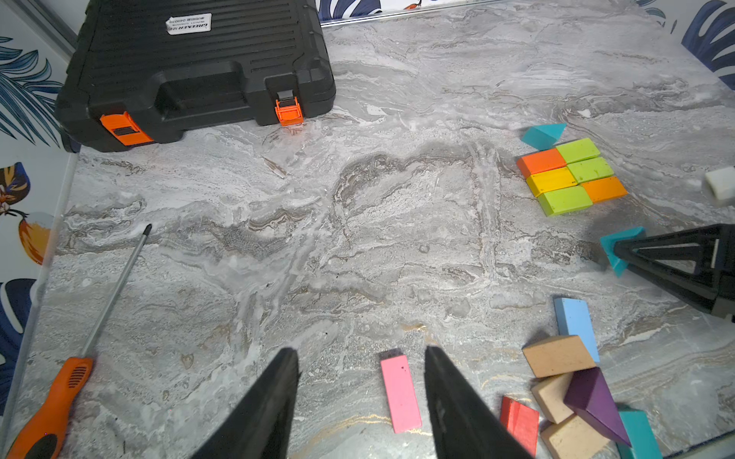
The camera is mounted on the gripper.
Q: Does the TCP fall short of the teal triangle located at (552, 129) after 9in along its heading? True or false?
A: true
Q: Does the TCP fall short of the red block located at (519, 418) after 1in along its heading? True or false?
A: true
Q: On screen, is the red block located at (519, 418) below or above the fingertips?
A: below
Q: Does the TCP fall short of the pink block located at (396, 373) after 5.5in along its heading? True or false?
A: false
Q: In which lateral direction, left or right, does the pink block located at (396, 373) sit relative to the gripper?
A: right
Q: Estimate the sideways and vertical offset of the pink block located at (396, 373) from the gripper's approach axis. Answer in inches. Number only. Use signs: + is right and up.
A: [1.4, -6.8]
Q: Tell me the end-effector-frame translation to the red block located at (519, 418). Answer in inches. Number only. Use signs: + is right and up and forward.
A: [6.2, -7.7, 3.2]
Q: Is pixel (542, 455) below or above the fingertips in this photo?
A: below
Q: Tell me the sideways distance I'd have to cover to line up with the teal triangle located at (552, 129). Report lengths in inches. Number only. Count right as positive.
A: 11.4
